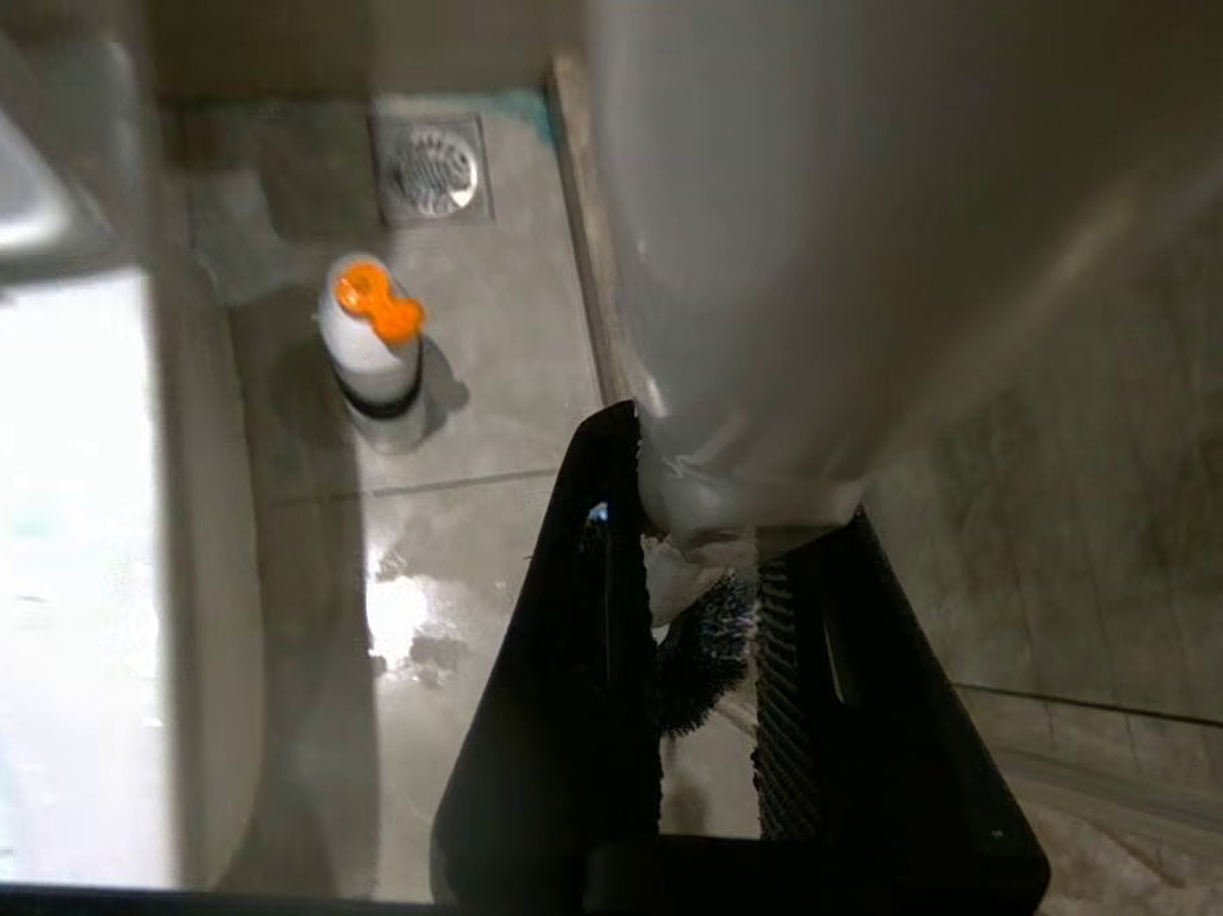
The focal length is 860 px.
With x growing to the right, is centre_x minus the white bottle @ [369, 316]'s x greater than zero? Yes
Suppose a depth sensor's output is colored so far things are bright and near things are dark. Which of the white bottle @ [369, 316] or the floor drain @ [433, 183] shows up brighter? The floor drain
